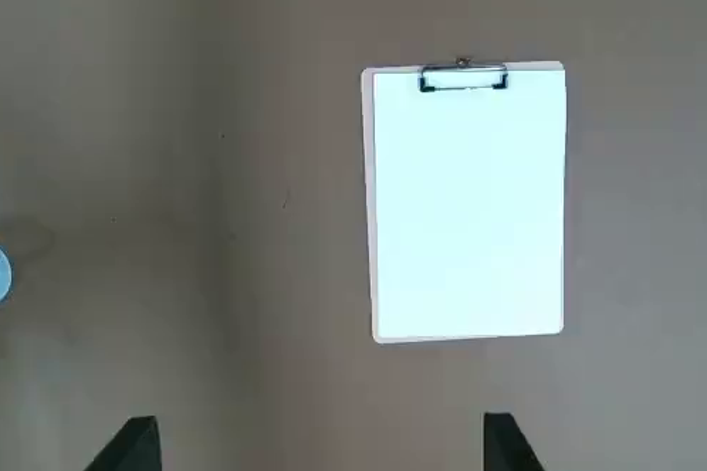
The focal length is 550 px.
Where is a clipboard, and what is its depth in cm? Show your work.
Location: (466, 202)
Edge pixels: (462, 64), (473, 338)
Span in the image = √((473 - 462)² + (338 - 64)²) = 274 px
Real span ≈ 30.8 cm
Depth = focal length × real span / span in the image = 550 × 30.8 / 274 = 61.8 cm
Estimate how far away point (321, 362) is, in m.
0.635
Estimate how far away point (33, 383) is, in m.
0.630
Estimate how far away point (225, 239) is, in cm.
61.5
